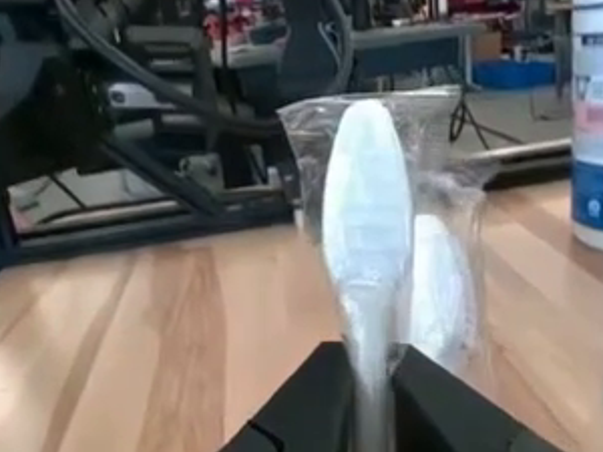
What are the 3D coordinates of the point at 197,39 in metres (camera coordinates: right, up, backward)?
(-0.043, 0.078, -0.278)

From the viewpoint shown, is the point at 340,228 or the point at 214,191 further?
the point at 214,191

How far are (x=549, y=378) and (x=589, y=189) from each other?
0.202 m

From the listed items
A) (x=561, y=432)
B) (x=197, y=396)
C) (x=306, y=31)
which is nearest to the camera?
(x=561, y=432)

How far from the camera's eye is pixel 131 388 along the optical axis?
398 mm

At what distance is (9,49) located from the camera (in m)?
0.278

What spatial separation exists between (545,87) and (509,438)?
590.5 cm

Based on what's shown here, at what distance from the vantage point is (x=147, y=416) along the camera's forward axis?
0.366 m

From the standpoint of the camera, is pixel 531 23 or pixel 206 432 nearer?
pixel 206 432

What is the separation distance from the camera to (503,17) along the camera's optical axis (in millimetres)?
5525

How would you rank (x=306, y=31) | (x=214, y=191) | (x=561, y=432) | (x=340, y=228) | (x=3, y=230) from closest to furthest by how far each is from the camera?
(x=340, y=228) → (x=561, y=432) → (x=306, y=31) → (x=3, y=230) → (x=214, y=191)

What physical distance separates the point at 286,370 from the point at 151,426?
0.086 metres

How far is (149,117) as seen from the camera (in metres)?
0.307

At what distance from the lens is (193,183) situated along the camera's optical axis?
67.1 centimetres

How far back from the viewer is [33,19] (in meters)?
0.290

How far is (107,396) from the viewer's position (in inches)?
15.51

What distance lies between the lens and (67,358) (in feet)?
1.474

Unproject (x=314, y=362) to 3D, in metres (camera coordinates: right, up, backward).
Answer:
(0.002, -0.020, -0.095)

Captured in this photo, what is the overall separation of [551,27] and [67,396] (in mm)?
5653

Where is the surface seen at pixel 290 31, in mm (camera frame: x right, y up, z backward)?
(-10, 180, -617)

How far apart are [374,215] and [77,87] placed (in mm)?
212

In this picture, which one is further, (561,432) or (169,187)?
(169,187)

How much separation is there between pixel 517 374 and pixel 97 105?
25.9 centimetres
